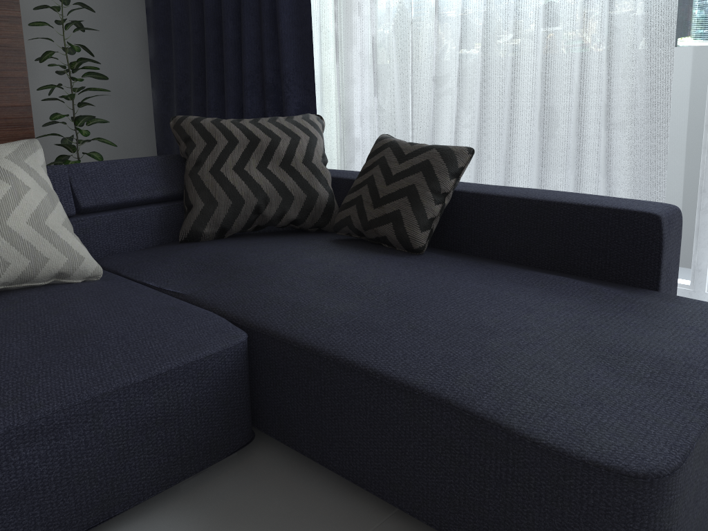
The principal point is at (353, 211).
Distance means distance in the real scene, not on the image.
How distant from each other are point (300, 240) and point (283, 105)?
1.43 m

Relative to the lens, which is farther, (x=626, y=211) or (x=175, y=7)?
(x=175, y=7)

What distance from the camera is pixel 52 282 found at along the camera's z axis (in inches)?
64.9

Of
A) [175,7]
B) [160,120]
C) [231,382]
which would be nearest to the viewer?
[231,382]

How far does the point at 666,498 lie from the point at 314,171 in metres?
1.58

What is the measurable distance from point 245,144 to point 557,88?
3.96ft

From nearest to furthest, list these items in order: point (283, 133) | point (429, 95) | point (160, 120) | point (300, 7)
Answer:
point (283, 133) < point (429, 95) < point (300, 7) < point (160, 120)

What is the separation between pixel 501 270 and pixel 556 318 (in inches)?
14.4

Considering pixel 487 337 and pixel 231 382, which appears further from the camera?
pixel 231 382

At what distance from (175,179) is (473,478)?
157 cm

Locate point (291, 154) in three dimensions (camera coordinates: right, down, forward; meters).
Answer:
(-0.23, -0.20, 2.21)

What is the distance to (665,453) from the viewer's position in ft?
2.91

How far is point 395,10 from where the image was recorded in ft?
9.21

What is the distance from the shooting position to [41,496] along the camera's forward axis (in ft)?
3.40

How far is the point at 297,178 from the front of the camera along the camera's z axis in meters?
2.18

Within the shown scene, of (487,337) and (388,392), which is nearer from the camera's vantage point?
(388,392)

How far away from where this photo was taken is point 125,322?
1376mm

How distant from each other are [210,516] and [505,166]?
71.1 inches

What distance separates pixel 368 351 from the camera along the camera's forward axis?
3.99ft

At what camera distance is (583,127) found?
230 cm

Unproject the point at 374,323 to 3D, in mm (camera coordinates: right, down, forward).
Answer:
(44, 244, 1329)

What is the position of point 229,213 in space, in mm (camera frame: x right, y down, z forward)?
(-429, 8, 2100)

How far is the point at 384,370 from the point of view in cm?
115
